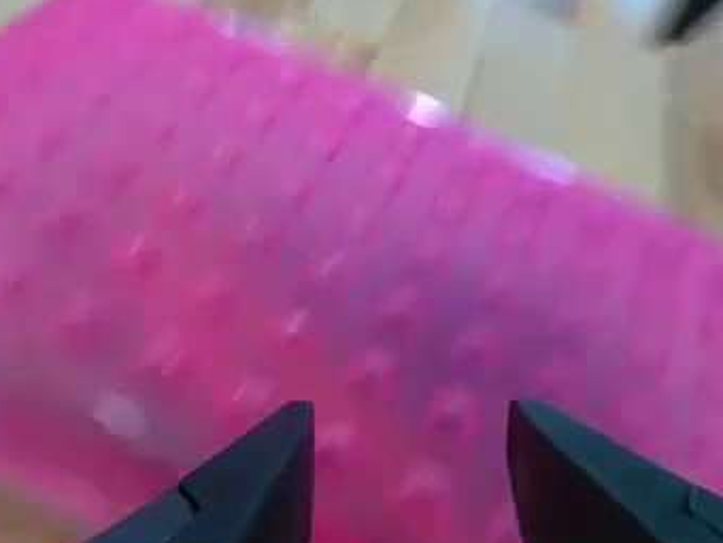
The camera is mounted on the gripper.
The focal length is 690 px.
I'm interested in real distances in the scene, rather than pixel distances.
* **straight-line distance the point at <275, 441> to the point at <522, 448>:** 4 centimetres
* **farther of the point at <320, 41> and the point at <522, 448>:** The point at <320, 41>
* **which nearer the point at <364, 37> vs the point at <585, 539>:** The point at <585, 539>
